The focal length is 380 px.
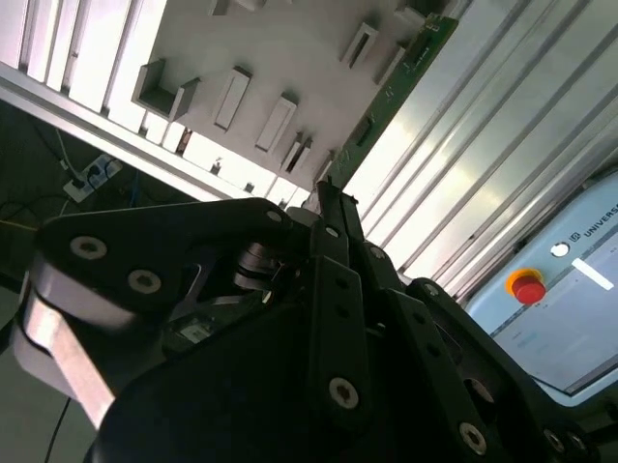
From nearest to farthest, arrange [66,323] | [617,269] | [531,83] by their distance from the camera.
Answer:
[66,323], [531,83], [617,269]

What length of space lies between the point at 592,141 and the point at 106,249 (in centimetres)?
43.1

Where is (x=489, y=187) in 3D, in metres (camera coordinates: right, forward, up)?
(0.185, 0.390, 0.045)

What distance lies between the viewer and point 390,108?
0.160m

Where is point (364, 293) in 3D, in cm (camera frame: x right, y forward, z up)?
(1.7, 11.6, -1.9)

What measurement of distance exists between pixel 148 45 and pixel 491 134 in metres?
0.328

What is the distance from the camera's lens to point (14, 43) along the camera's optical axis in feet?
1.131

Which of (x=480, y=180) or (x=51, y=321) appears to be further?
(x=480, y=180)

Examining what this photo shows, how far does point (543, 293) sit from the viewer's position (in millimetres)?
388

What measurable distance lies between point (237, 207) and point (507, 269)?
14.85 inches

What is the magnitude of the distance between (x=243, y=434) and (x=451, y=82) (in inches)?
13.95

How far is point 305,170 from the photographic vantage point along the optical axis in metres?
0.385

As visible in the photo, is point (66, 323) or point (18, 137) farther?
point (18, 137)

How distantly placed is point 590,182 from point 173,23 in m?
0.408

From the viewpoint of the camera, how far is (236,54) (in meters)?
0.332

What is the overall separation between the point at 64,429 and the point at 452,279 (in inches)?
63.76

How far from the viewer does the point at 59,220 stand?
76 mm

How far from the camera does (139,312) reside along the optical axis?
0.068 metres

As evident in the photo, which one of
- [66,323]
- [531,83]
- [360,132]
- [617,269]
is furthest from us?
[617,269]

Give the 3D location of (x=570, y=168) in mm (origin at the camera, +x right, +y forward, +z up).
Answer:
(258, 376, 62)

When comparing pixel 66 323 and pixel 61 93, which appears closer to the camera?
pixel 66 323

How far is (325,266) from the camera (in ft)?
0.323

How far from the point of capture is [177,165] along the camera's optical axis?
39.7 centimetres
